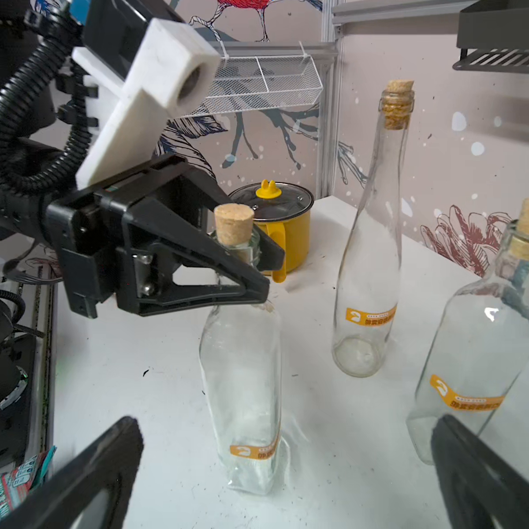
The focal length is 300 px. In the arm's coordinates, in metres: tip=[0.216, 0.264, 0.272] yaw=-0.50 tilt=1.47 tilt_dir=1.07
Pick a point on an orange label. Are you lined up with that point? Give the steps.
Orange label: pixel (253, 450)
Going straight down, the gripper lands: below the image
Gap right in the image ≈ -0.029 m
Gap up in the image ≈ 0.079 m
Image right, in the arm's axes = (cos(yaw), sin(yaw)) = (cos(-0.50), sin(-0.50)) = (0.878, -0.479)
Image up, in the arm's axes = (-sin(yaw), cos(yaw)) = (0.479, 0.878)
Move = gap right × image right + gap up × image up = -0.029 × (0.878, -0.479) + 0.079 × (0.479, 0.878) = (0.012, 0.083) m
Target = tip + move = (0.216, 0.264) + (0.012, 0.083) = (0.228, 0.347) m
Length of the move = √(0.012² + 0.083²) = 0.084 m
Lined up (within 0.02 m)? 0.084 ≥ 0.02, so no
